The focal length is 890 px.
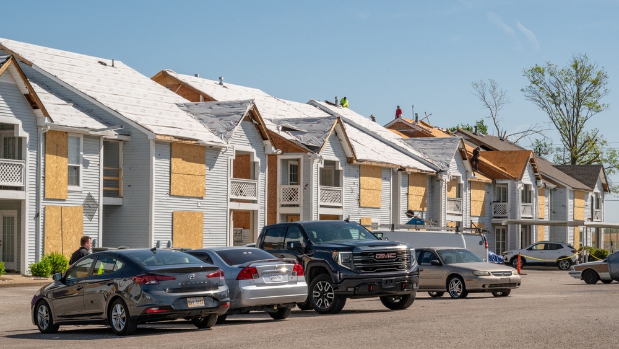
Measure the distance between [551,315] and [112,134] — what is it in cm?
2143

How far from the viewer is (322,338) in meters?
14.1

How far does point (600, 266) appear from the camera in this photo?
111 ft

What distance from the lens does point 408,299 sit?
817 inches

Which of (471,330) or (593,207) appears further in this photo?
(593,207)

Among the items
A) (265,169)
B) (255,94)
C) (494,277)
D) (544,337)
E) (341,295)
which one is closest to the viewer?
(544,337)

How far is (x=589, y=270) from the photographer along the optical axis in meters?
34.4

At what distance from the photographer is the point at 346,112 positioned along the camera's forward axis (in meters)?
59.7

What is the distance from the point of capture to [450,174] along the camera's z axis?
5556 cm

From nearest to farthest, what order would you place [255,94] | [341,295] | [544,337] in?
[544,337] → [341,295] → [255,94]

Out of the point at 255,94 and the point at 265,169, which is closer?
the point at 265,169

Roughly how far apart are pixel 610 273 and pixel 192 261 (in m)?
21.2

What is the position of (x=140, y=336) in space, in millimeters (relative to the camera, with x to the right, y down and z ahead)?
(-2917, 2794, 15414)

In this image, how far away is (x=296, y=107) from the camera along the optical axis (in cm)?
5469

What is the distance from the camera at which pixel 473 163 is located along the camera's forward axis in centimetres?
6119

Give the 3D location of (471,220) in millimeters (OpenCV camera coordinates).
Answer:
(10844, 3110, 59938)

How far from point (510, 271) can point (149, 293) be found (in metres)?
13.7

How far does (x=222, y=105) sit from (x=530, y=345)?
30423mm

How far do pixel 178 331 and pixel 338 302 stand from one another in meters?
4.62

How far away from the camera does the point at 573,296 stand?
25188 millimetres

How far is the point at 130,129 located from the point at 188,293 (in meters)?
21.0

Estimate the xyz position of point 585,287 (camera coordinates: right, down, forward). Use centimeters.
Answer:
(970, 395, 3141)
